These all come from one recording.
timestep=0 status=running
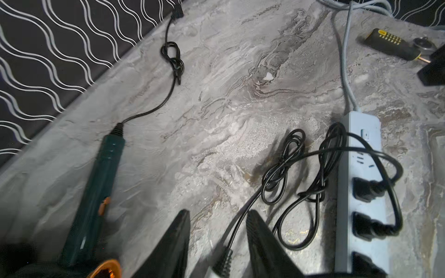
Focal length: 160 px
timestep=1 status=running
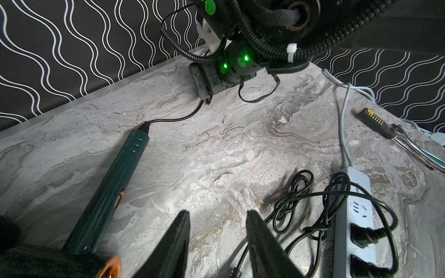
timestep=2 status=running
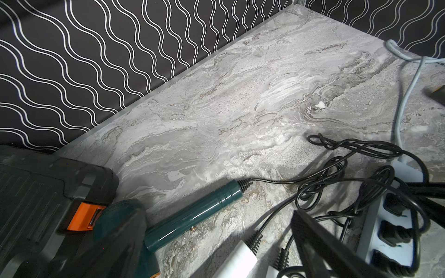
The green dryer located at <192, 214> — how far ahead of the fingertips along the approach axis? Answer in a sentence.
Ignoring sideways offset, the green dryer located at <192, 214> is ahead of the fingertips along the gripper's pointing direction by 10.3 centimeters.
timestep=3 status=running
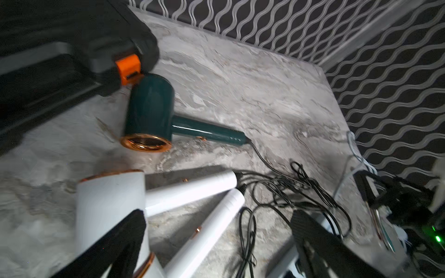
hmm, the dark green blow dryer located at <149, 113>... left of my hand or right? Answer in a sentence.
To center on the dark green blow dryer located at <149, 113>, the arm must translate left.
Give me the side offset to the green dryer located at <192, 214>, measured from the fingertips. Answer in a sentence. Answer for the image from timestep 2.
To line the gripper up with the green dryer located at <192, 214>, it needs to move 4.2 centimeters to the left.
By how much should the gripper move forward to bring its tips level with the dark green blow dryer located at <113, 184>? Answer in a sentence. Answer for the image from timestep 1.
The forward offset of the dark green blow dryer located at <113, 184> from the gripper's fingertips along the gripper's pointing direction is 9.6 centimeters.
